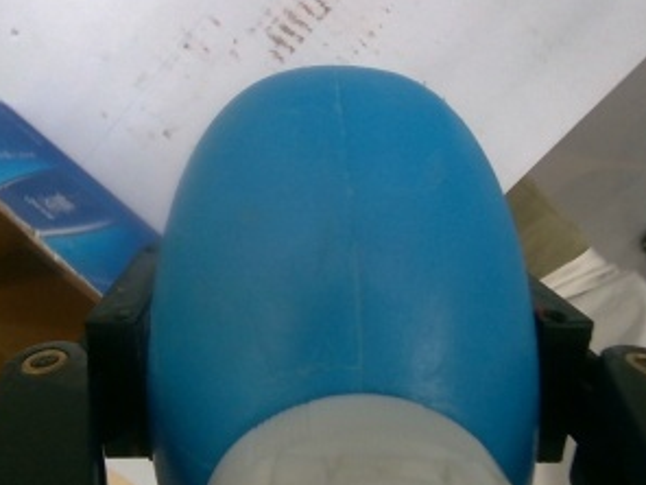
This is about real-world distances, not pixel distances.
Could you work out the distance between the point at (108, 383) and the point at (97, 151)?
39.1 centimetres.

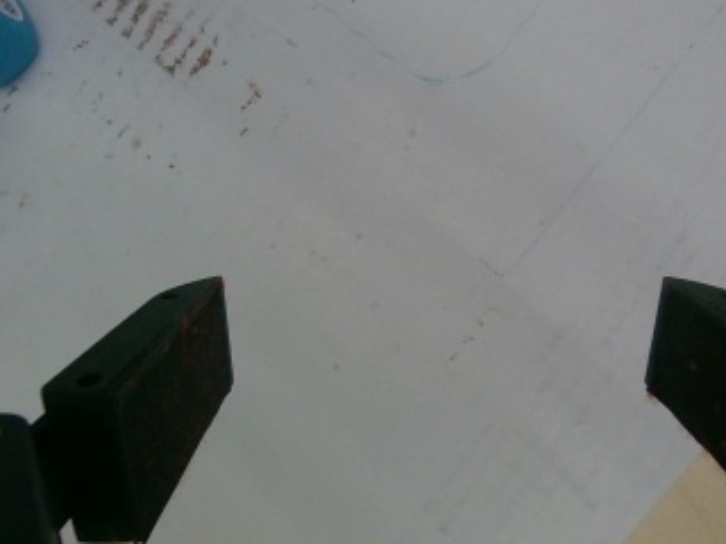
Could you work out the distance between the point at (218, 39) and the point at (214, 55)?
0.9 centimetres.

